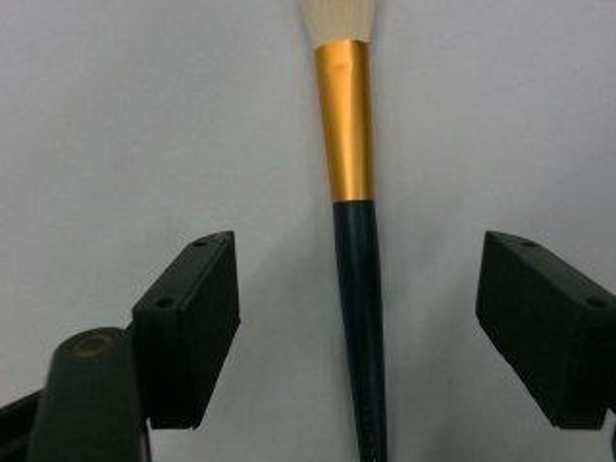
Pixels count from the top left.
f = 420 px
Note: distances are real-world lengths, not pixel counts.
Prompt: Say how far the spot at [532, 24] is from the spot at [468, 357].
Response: 109 mm

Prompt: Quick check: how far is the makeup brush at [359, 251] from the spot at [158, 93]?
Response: 83 mm

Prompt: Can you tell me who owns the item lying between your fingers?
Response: No, I can't tell.

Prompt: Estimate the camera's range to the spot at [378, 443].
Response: 131 mm

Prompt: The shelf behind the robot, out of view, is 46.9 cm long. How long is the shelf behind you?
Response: The shelf behind me is 46.9 cm long.

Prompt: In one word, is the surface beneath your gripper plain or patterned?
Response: Plain

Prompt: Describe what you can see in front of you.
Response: A brush with pale bristles, a gold-coloured ferrule and a dark handle lies on a plain, pale surface. My two black gripper fingers are open on either side of it.

